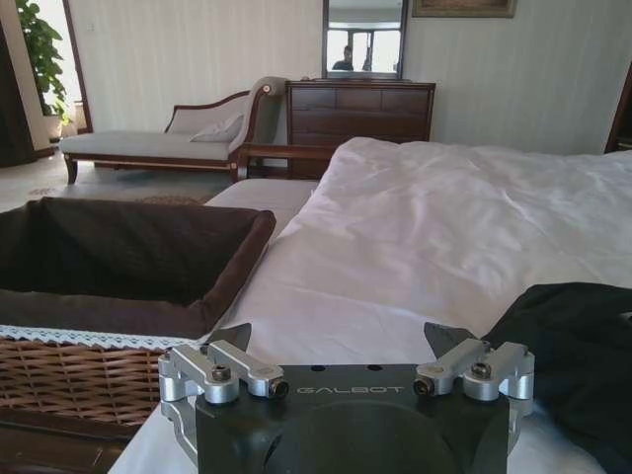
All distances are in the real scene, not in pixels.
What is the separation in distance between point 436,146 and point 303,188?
54.7 centimetres

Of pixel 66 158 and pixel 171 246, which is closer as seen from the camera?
pixel 171 246

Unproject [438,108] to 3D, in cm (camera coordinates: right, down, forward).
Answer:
(103.0, -114.1, 329.1)

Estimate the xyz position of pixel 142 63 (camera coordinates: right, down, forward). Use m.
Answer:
(-1.571, -1.606, 3.467)

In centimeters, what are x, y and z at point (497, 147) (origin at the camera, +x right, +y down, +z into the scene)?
(73.1, -38.6, 157.6)

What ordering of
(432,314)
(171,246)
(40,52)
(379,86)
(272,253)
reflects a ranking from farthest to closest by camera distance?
(40,52) → (379,86) → (171,246) → (272,253) → (432,314)

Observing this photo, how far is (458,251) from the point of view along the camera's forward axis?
606 mm

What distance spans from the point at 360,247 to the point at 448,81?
313.4 centimetres

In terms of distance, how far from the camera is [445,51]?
10.292 feet

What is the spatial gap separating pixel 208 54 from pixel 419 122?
6.277ft

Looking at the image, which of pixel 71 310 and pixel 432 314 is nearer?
pixel 71 310

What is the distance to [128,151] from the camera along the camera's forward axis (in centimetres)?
303.6

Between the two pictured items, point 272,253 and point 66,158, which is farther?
point 66,158

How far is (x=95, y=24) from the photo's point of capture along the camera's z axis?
3.399 meters

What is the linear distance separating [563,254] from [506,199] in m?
0.294

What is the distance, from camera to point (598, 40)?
9.742ft

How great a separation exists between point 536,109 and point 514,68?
0.381m

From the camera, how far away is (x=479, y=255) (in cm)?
58.8

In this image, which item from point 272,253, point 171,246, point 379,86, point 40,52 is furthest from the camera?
point 40,52

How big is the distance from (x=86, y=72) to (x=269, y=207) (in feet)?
10.826

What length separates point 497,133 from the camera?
10.837 ft

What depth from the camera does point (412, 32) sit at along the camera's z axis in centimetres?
311.5

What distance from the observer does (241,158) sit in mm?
1760
